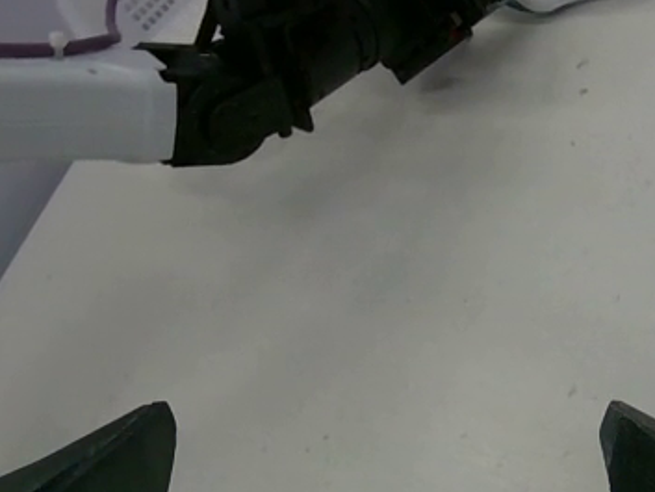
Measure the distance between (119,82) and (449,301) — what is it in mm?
247

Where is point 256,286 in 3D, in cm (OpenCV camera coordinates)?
(-5.8, 3.6, 60.6)

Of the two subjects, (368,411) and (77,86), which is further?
(368,411)

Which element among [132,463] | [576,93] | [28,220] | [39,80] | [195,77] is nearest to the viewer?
[132,463]

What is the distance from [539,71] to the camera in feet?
1.852

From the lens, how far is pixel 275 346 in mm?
563

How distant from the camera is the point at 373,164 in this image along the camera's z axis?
606mm

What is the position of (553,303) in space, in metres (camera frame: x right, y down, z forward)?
(0.143, 0.038, 0.460)

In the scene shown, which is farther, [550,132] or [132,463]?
[550,132]

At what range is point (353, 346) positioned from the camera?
52.5 cm

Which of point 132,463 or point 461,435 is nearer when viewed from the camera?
point 132,463

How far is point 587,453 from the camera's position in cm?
40.1

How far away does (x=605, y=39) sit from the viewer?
54.7cm

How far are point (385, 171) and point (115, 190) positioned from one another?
0.321m

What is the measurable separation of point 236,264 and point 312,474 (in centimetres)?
20.9

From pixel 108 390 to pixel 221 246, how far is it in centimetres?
15.6

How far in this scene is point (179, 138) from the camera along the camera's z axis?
45.0 cm

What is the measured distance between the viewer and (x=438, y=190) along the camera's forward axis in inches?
21.94

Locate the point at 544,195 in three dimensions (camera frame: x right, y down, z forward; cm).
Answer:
(14.9, -3.3, 50.5)

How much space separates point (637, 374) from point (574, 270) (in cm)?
8.3

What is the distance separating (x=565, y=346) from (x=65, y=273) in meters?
0.514

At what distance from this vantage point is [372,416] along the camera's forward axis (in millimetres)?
488

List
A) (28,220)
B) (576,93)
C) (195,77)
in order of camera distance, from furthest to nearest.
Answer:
(28,220), (576,93), (195,77)
